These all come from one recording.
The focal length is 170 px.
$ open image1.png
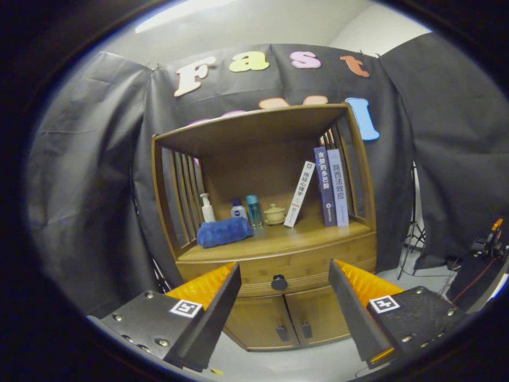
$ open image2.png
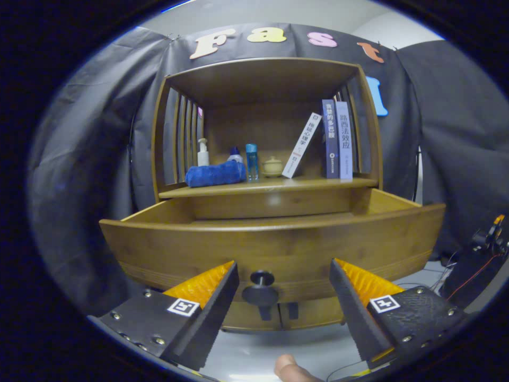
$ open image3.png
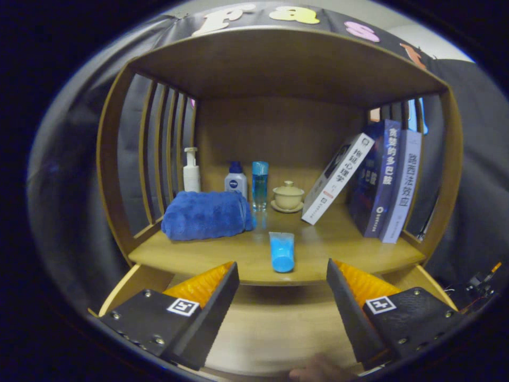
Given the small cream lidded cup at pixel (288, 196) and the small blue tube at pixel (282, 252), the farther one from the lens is the small cream lidded cup.
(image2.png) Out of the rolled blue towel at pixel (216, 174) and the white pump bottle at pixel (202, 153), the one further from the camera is the white pump bottle.
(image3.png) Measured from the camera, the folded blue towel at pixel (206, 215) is 29.2 cm away.
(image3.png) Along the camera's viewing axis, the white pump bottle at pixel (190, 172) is 42.5 cm out.
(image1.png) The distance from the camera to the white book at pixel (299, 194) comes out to 57.0 cm.
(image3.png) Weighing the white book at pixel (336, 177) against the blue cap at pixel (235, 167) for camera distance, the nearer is the white book.
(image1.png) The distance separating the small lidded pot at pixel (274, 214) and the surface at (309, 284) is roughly 33.9 cm.
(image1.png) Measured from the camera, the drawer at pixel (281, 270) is 39.9 cm away.
